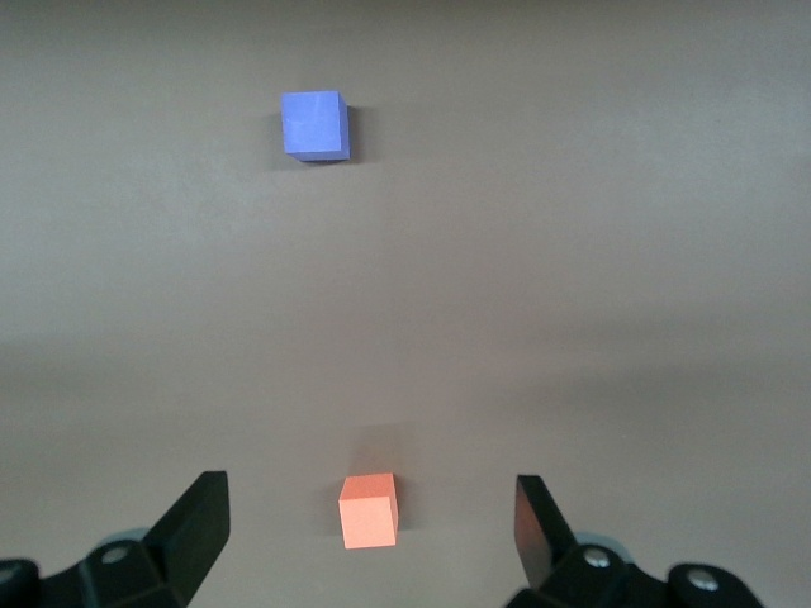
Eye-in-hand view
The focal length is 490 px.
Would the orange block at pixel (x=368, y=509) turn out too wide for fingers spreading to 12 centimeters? No
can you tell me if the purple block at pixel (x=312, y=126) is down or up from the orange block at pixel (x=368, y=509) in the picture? Up
